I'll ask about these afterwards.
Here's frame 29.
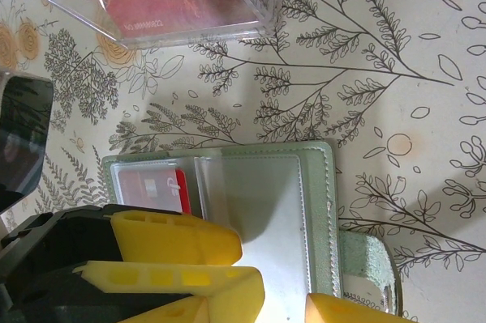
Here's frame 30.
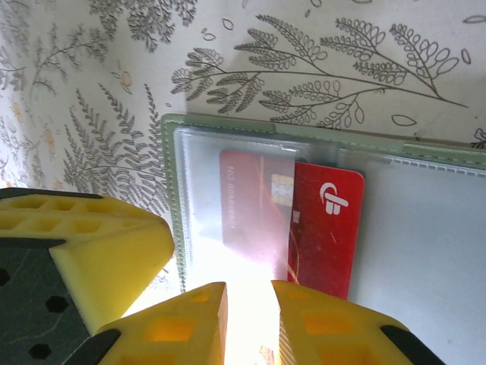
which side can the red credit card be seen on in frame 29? left
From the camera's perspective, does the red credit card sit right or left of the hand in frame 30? right
